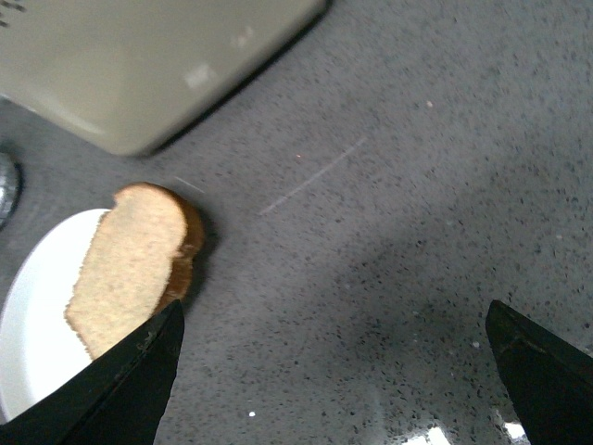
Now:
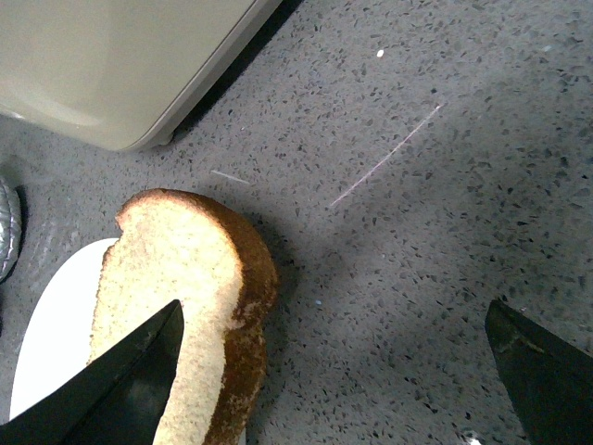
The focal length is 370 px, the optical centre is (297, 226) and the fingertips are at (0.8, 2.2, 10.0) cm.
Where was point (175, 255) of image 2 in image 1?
[148, 219]
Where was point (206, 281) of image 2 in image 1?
[165, 233]
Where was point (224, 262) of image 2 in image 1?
[177, 224]
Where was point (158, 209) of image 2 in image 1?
[142, 194]
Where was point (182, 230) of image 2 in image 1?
[155, 206]
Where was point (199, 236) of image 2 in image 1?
[165, 210]
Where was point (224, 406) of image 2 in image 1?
[166, 295]
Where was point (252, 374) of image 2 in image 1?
[183, 281]
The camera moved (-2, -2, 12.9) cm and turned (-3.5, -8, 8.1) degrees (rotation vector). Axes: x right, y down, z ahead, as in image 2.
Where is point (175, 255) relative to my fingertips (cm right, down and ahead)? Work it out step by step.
Same point in image 1: (148, 219)
Lens distortion: small
With the camera's turn undone = (148, 219) rotated by (3.5, 8, -8.1) degrees = (204, 214)
Disparity in y = 214 - 255 = -41 px
Pixels from centre = 214 - 226 = -12 px
Depth = (focal length × move down - pixels from centre × move ahead) / disparity = (370 × (-2) - (-12) × 12.9) / (-41) = (-740 - (-154.8)) / (-41) = -585.2 / (-41) = 14.3 cm
Right of the camera = (x - centre x) × depth / focal length = (175 - 297) × 14.3 / 370 = -4.7 cm
Down from the camera = (y - centre y) × depth / focal length = (255 - 226) × 14.3 / 370 = 1.1 cm
Offset = (right, down, depth) - fingertips = (-4.7, 1.1, 14.3) - (0.8, 2.2, 10.0) = (-5.5, -1.1, 4.3) cm
Between the fingers? no
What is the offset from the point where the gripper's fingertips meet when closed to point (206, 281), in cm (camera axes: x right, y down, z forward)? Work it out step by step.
Same point in image 1: (165, 233)
Lens distortion: small
With the camera's turn undone = (165, 233) rotated by (3.5, 8, -8.1) degrees = (221, 225)
Disparity in y = 225 - 281 = -56 px
Pixels from centre = 225 - 226 = -1 px
Depth = (focal length × move down - pixels from centre × move ahead) / disparity = (370 × (-2) - (-1) × 12.9) / (-56) = (-740 - (-12.9)) / (-56) = -727.1 / (-56) = 13.0 cm
Right of the camera = (x - centre x) × depth / focal length = (206 - 297) × 13.0 / 370 = -3.2 cm
Down from the camera = (y - centre y) × depth / focal length = (281 - 226) × 13.0 / 370 = 1.9 cm
Offset = (right, down, depth) - fingertips = (-3.2, 1.9, 13.0) - (0.8, 2.2, 10.0) = (-4.0, -0.3, 3.0) cm
Between the fingers? no
